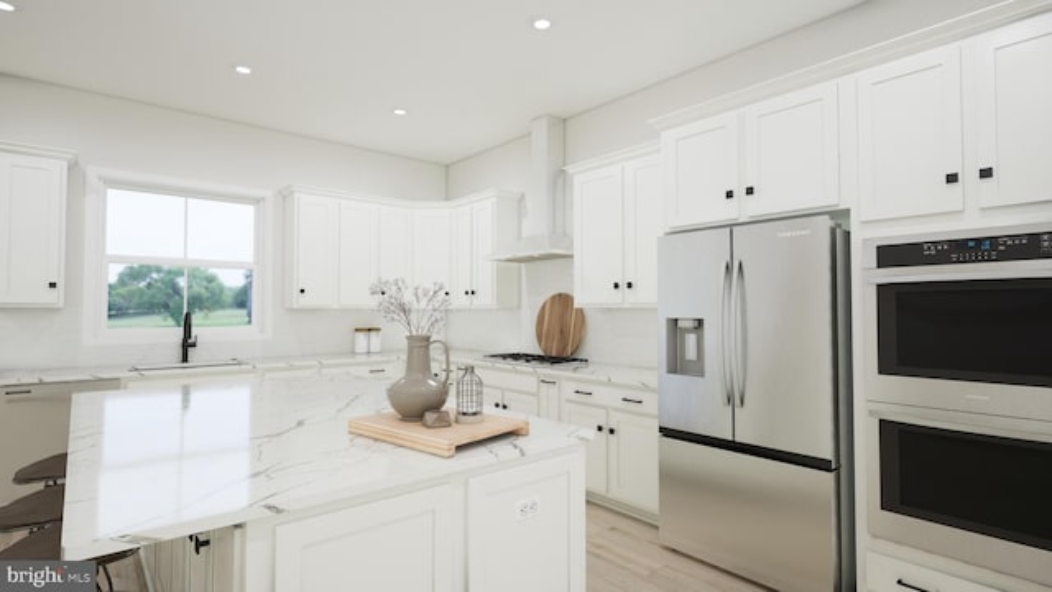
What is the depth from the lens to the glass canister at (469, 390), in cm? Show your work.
Edges: (469, 365), (469, 422)
Actual size across the view ≈ 18.8 cm
Apparent size = 422 − 365 = 57 px
Focal length ≈ 550 px
Distance from the camera = focal length × actual size ÷ apparent size = 550 × 18.8 ÷ 57 = 181.4 cm
